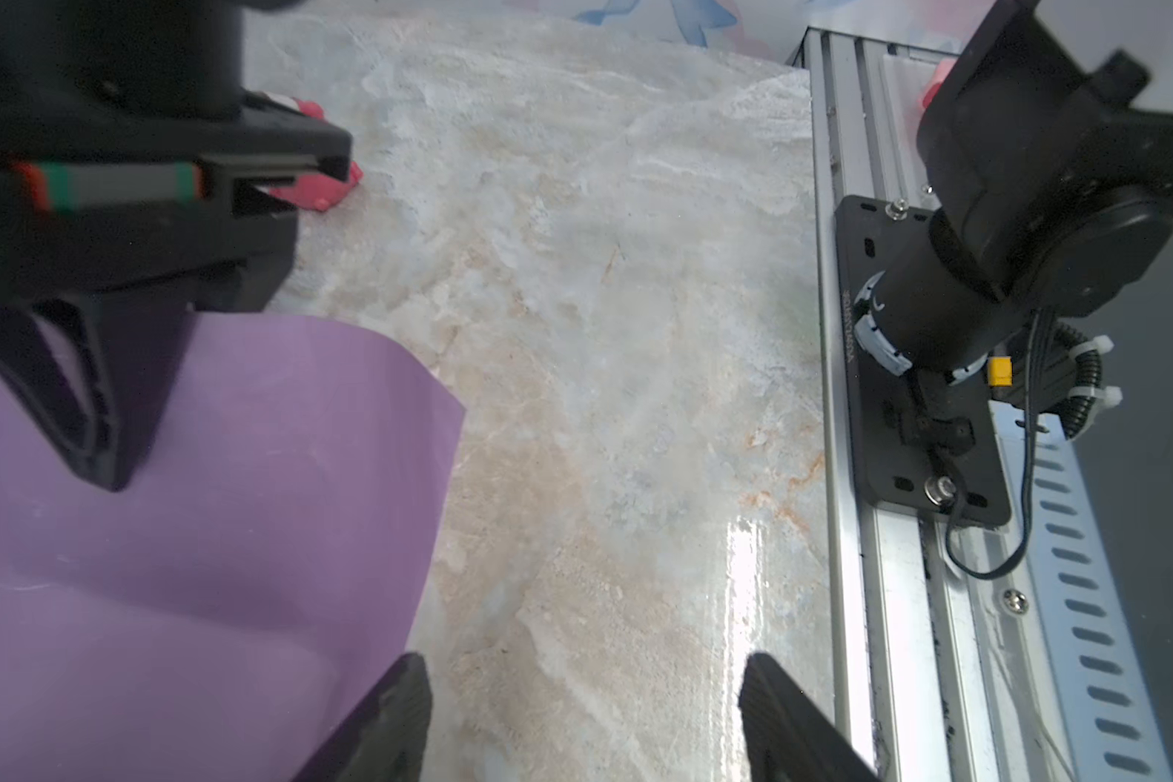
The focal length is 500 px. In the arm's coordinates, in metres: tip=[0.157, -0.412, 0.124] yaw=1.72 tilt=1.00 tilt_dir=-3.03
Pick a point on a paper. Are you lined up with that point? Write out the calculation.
Paper: pixel (139, 645)
Spot straight below the gripper: (574, 685)
Offset right in the image ≈ -0.164 m
Offset up in the image ≈ 0.012 m
Image right, in the arm's axes = (cos(yaw), sin(yaw)) = (cos(1.72), sin(1.72)) = (-0.149, 0.989)
Image up, in the arm's axes = (-sin(yaw), cos(yaw)) = (-0.989, -0.149)
Move = offset right × image right + offset up × image up = -0.164 × (-0.149, 0.989) + 0.012 × (-0.989, -0.149) = (0.013, -0.164) m
Goal = tip + move = (0.157, -0.412) + (0.013, -0.164) = (0.170, -0.576) m
Distance to move = √(0.013² + (-0.164)²) = 0.165 m
Lined up (within 0.02 m)? 0.165 ≥ 0.02, so no
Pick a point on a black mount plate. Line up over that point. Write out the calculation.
Black mount plate: pixel (890, 465)
Spot straight below the gripper: (574, 685)
Offset right in the image ≈ 0.153 m
Offset up in the image ≈ 0.087 m
Image right, in the arm's axes = (cos(yaw), sin(yaw)) = (cos(1.72), sin(1.72)) = (-0.149, 0.989)
Image up, in the arm's axes = (-sin(yaw), cos(yaw)) = (-0.989, -0.149)
Move = offset right × image right + offset up × image up = 0.153 × (-0.149, 0.989) + 0.087 × (-0.989, -0.149) = (-0.109, 0.138) m
Goal = tip + move = (0.157, -0.412) + (-0.109, 0.138) = (0.048, -0.274) m
Distance to move = √((-0.109)² + 0.138²) = 0.176 m
Lined up before the move (within 0.02 m)? 0.176 ≥ 0.02, so no
